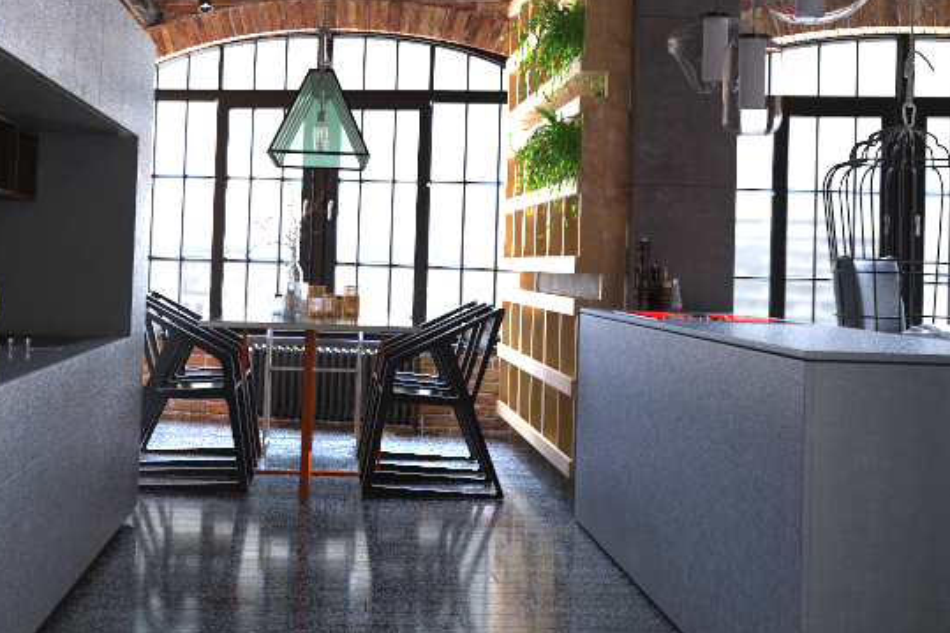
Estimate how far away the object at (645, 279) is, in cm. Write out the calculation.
Edges: (645, 238), (644, 312)
Physical size ~ 28.4 cm
Size in pixels = sqrt((645 - 644)**2 + (312 - 238)**2) = 74 px
Focal length ~ 1560 px
Depth = focal length * physical size / size in pixels = 1560 * 28.4 / 74 = 598.7 cm
